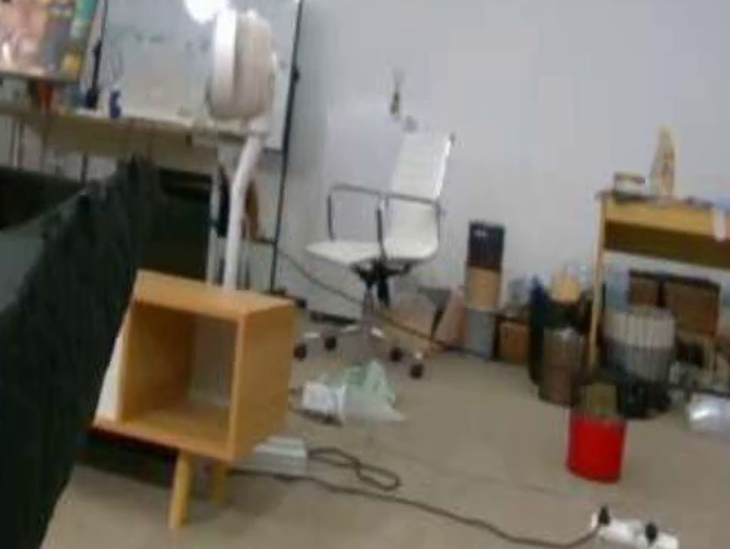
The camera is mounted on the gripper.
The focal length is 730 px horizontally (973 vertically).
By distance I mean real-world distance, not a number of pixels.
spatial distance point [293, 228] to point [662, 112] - 2.34 m
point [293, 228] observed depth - 4.70 m
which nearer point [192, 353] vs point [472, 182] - Point [192, 353]
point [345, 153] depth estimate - 4.63 m
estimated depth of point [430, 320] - 3.74 m
